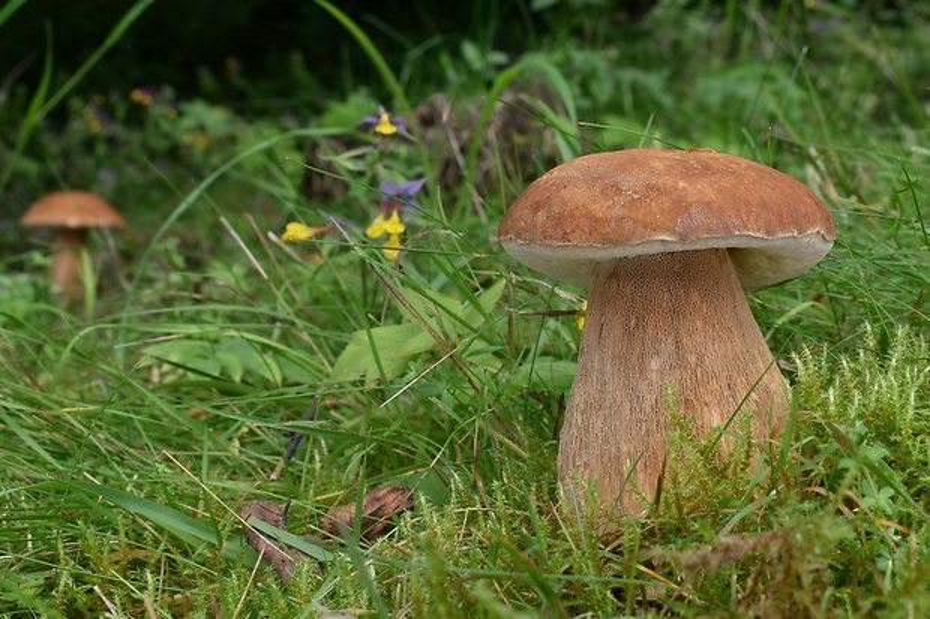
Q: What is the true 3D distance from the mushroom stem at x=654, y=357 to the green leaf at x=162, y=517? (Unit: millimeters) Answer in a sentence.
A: The Euclidean distance from the mushroom stem at x=654, y=357 to the green leaf at x=162, y=517 measures 187 mm.
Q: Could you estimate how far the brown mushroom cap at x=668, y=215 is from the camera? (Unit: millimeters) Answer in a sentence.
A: The camera depth at the brown mushroom cap at x=668, y=215 is 409 mm.
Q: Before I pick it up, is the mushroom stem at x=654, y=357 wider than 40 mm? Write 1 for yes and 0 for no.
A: 1
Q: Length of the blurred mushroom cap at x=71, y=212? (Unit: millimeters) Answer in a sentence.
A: Based on the photo, the length of the blurred mushroom cap at x=71, y=212 is estimated at 93 mm.
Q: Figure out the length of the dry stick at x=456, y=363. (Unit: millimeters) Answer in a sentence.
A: The maximum extent of the dry stick at x=456, y=363 is roughly 104 mm.
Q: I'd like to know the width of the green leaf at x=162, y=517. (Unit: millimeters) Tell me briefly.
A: The width of the green leaf at x=162, y=517 is 8 mm.
